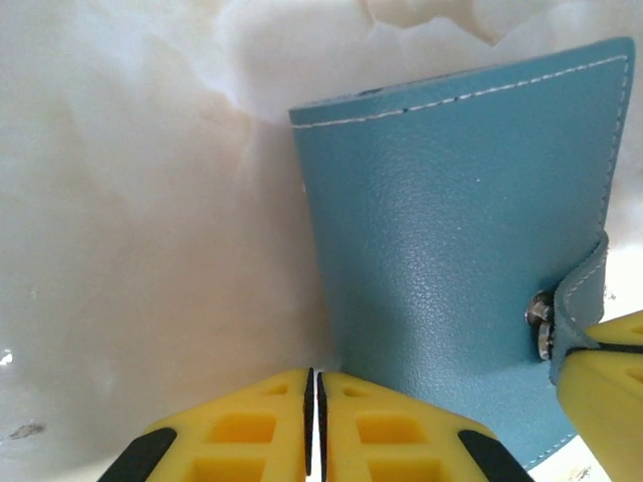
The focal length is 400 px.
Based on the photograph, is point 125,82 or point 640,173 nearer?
point 125,82

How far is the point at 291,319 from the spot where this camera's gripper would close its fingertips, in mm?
17

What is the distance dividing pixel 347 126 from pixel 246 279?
0.042 meters

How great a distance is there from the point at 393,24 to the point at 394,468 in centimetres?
8.5

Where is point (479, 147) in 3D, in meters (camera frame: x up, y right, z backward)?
(0.017, 0.028, -0.067)

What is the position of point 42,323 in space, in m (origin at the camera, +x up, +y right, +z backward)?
(-0.015, -0.051, -0.074)

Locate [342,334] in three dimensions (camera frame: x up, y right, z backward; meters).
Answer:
(-0.019, 0.006, -0.083)

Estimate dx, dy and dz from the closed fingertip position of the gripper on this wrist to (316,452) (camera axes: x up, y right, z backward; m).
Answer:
(-0.023, 0.000, -0.015)

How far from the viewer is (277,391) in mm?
79

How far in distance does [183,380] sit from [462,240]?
0.219ft

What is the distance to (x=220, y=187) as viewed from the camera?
0.262 feet

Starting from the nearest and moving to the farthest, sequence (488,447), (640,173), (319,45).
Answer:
(488,447), (319,45), (640,173)

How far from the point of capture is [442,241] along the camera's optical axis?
7.1cm

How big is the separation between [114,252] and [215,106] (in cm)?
3.4

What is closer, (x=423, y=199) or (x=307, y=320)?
(x=423, y=199)

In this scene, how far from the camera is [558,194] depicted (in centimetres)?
7.8

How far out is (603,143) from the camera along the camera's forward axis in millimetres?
80

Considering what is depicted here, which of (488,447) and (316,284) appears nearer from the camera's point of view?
(488,447)

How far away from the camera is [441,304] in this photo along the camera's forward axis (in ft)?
0.248

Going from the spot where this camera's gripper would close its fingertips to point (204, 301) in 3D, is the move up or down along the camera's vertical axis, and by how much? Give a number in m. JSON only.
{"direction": "up", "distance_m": 0.022}

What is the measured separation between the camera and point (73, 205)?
0.071m

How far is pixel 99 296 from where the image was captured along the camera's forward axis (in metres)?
0.077

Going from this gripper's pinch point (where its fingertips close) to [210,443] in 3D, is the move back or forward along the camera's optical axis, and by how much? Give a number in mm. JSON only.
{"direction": "back", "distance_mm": 34}

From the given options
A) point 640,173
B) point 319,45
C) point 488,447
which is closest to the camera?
point 488,447

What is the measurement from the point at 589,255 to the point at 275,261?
0.236ft

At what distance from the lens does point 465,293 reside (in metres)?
0.076
